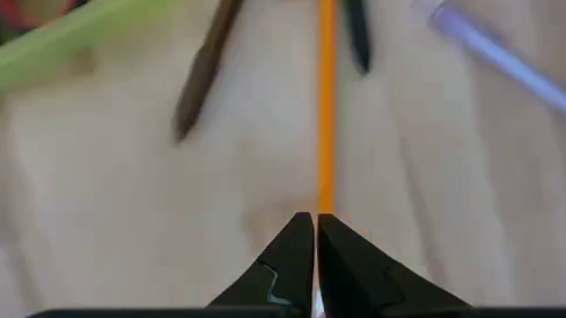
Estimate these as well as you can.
depth to the point at (83, 179): 170mm
camera range to the point at (241, 144): 181mm
Euclidean the point at (241, 144)–the point at (306, 266): 115mm
the point at (190, 91) distance from viewpoint: 173mm
the point at (306, 266) observed depth: 72mm
the point at (529, 61) camera distance: 203mm
range to the point at (507, 290): 205mm
the point at (455, 55) observed depth: 196mm
